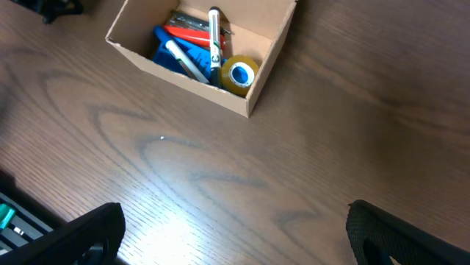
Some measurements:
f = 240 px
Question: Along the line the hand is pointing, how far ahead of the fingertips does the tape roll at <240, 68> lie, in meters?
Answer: about 0.270 meters

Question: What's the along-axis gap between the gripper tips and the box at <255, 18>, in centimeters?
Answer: about 30.8 centimeters

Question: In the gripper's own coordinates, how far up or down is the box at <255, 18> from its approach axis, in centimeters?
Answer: up by 7.7 centimeters

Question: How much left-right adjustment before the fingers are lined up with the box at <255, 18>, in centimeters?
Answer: right by 3.0 centimeters

